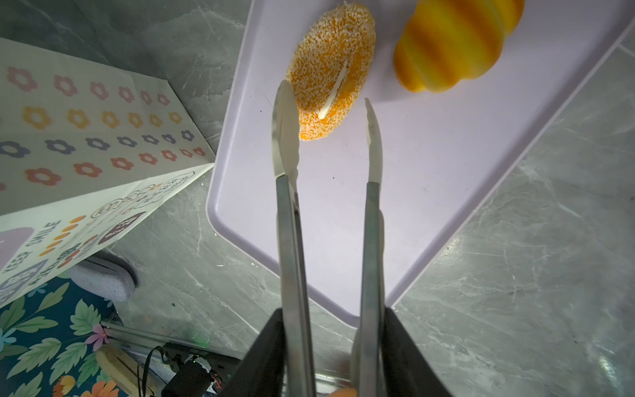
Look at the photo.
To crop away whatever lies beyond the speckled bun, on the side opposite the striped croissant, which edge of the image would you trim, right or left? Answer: left
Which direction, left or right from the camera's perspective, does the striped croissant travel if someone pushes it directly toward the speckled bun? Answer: left
